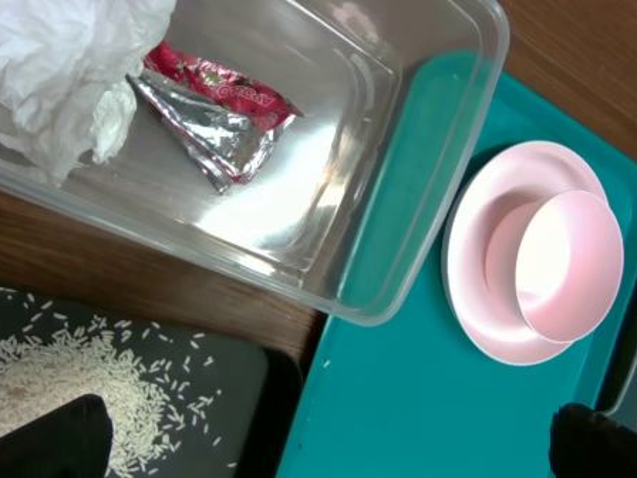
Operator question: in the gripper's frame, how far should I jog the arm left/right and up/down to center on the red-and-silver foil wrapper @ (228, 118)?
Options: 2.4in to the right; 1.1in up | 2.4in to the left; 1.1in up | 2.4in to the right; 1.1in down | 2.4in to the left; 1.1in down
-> 2.4in to the left; 1.1in up
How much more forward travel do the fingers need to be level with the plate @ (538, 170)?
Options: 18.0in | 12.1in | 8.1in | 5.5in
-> 12.1in
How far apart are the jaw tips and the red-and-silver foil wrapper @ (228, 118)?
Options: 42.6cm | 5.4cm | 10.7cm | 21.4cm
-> 21.4cm
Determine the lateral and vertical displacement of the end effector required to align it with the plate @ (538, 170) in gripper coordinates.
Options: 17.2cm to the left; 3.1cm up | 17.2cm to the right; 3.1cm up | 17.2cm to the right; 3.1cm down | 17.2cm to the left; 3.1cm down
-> 17.2cm to the right; 3.1cm down
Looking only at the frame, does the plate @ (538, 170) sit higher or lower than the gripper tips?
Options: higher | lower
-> higher
